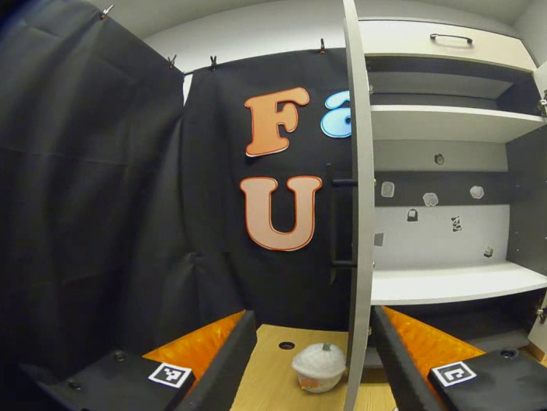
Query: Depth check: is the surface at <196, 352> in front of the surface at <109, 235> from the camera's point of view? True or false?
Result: True.
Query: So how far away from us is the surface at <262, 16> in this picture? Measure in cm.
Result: About 112.1 cm.
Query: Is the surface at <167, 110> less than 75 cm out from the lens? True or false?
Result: False.
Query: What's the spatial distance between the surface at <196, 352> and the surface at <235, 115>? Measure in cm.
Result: About 111.0 cm.
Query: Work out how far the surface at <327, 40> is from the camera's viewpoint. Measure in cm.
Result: About 97.8 cm.
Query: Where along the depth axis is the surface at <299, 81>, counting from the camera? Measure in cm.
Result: About 97.7 cm.
